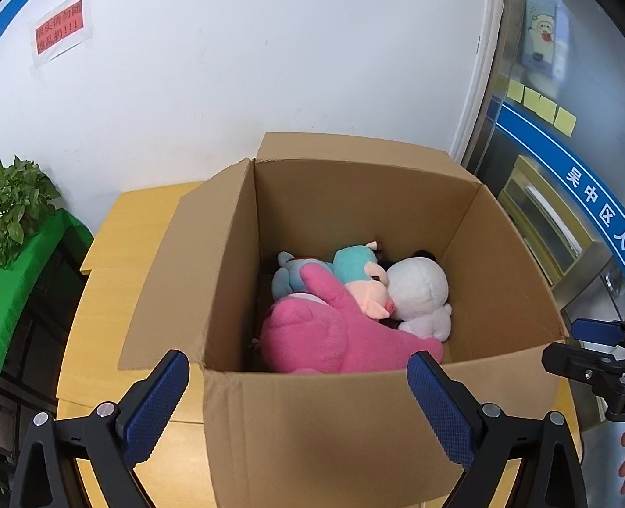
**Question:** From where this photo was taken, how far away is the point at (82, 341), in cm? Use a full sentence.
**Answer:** The range from the camera to the point at (82, 341) is 45.4 centimetres.

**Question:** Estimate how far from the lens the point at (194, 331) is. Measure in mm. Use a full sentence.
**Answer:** The z-distance from the camera to the point at (194, 331) is 222 millimetres.

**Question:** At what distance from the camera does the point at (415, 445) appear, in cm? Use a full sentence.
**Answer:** The point at (415, 445) has a depth from the camera of 17.5 centimetres.

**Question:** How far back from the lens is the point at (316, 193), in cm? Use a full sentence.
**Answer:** The point at (316, 193) sits 47.2 centimetres from the camera.

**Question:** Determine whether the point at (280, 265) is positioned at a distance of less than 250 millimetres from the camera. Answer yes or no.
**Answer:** No.

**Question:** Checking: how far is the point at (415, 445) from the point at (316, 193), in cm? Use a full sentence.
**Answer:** Taking depth into account, the point at (415, 445) and the point at (316, 193) are 40.8 centimetres apart.

